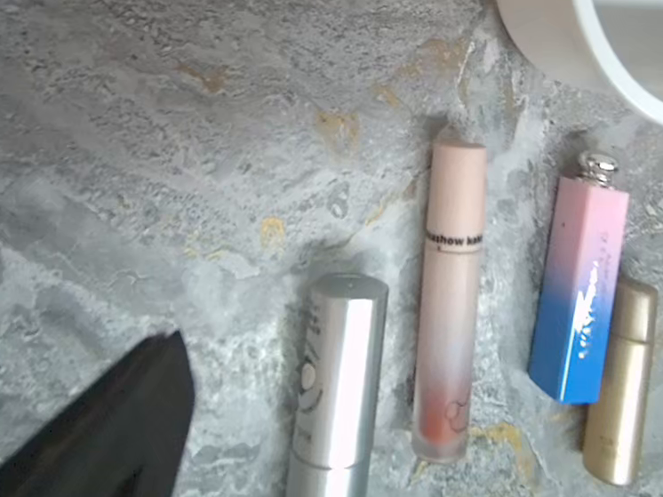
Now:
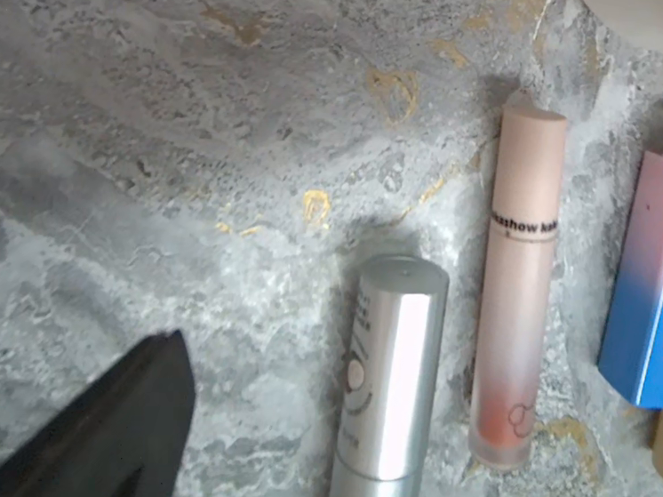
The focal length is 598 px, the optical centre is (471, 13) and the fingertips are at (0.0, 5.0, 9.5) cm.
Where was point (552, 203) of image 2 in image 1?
[476, 220]
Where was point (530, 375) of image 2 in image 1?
[464, 374]
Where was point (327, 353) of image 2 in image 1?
[283, 365]
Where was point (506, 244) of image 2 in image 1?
[438, 257]
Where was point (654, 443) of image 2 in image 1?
[584, 444]
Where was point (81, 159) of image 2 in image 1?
[70, 195]
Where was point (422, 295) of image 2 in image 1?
[366, 300]
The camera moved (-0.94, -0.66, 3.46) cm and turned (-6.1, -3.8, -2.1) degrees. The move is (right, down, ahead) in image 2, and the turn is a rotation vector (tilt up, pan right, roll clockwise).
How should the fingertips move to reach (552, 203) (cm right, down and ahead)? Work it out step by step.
In image 1: (476, 220)
Lens distortion: small
With the camera's turn undone = (476, 220) rotated by (6.1, 3.8, 2.1) degrees = (509, 152)
Shift in y = 152 - 203 = -51 px
Pixels from centre = 152 - 13 = 139 px
Depth = (focal length · move down - pixels from centre · move ahead) / shift = (598 · (-0.66) - 139 · 3.46) / (-51) = (-394.68 - 480.94) / (-51) = -875.62 / (-51) = 17.2 cm
Right of the camera ≈ 2.3 cm
Down from the camera ≈ 5.1 cm
Offset = (right, down, depth) - fingertips = (2.3, 5.1, 17.2) - (0.0, 5.0, 9.5) = (2.3, 0.1, 7.7) cm
Between the fingers? no
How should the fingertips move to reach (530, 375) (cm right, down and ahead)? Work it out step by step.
In image 1: (464, 374)
Lens distortion: small
With the camera's turn undone = (464, 374) rotated by (6.1, 3.8, 2.1) degrees = (492, 293)
Shift in y = 293 - 375 = -82 px
Pixels from centre = 293 - 13 = 280 px
Depth = (focal length · move down - pixels from centre · move ahead) / shift = (598 · (-0.66) - 280 · 3.46) / (-82) = (-394.68 - 968.8) / (-82) = -1363.48 / (-82) = 16.6 cm
Right of the camera ≈ 1.7 cm
Down from the camera ≈ 9.4 cm
Offset = (right, down, depth) - fingertips = (1.7, 9.4, 16.6) - (0.0, 5.0, 9.5) = (1.7, 4.4, 7.1) cm
Between the fingers? no
